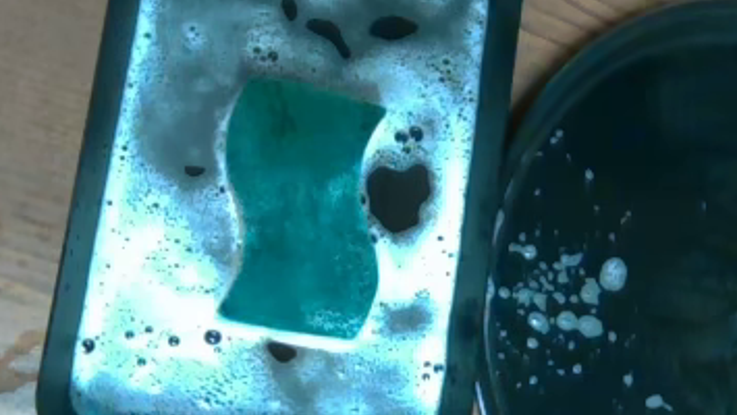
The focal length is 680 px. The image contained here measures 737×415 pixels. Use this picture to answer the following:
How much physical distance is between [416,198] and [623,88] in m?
0.138

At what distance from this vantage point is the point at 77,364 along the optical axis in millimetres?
302

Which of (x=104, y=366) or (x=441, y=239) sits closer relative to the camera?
(x=104, y=366)

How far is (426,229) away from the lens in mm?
344

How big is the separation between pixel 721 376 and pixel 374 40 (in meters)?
0.269

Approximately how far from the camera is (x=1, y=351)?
30.6cm

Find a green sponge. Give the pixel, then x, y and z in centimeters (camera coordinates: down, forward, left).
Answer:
(304, 212), at (0.3, 31.5, 3.0)

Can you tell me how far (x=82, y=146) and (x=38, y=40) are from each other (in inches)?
2.41

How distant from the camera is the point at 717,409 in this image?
14.57 inches

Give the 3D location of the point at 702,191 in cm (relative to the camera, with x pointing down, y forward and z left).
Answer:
(-0.9, 38.4, -19.2)

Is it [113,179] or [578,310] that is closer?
[113,179]

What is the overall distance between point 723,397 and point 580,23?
228 millimetres

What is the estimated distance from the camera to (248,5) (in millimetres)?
340

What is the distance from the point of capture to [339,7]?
1.145ft

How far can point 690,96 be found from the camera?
1.274 feet

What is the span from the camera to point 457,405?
1.089 ft

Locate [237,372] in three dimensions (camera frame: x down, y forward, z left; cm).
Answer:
(7.8, 31.6, 6.2)
